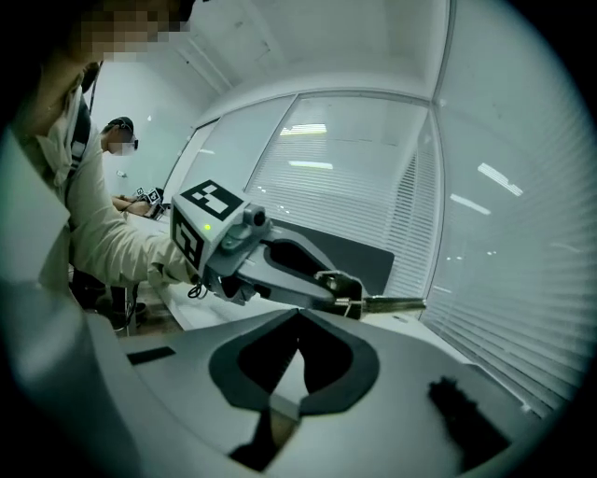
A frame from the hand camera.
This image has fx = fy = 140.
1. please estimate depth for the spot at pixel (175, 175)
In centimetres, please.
Roughly 158.7 centimetres
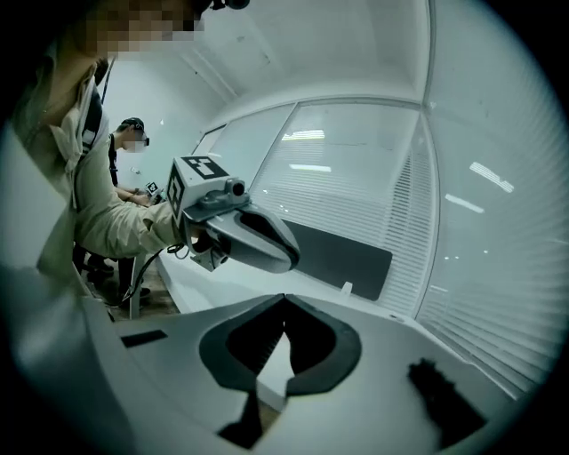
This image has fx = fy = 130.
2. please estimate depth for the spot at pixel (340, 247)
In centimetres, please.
Roughly 65.0 centimetres
